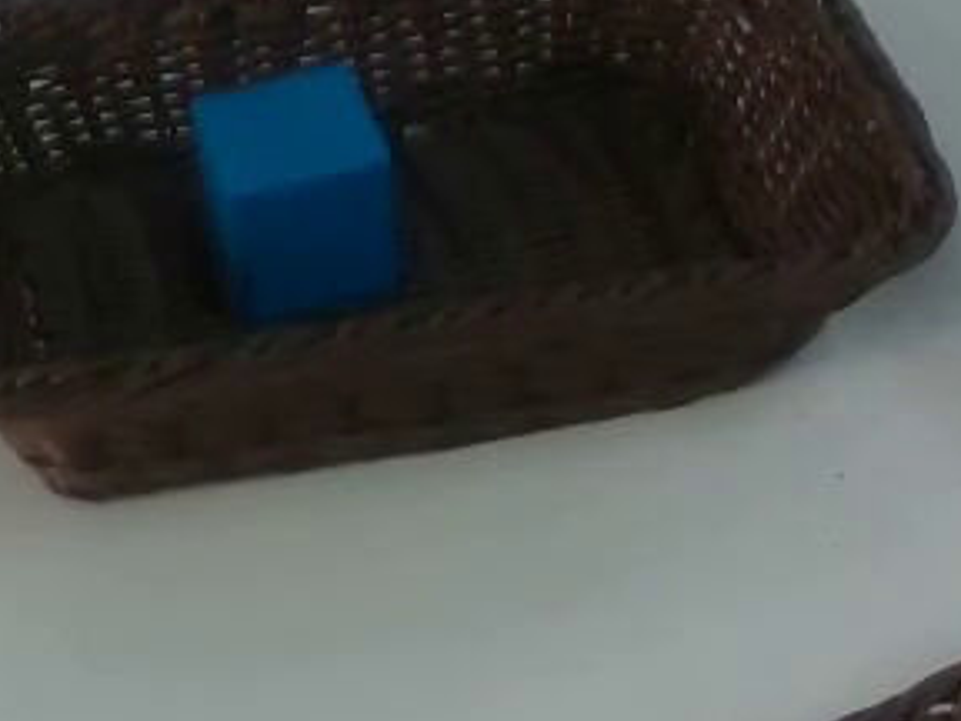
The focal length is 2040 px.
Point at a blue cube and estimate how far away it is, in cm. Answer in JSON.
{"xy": [288, 145], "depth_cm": 59.1}
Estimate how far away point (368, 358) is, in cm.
53.9
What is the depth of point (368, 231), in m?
0.601
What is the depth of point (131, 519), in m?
0.595
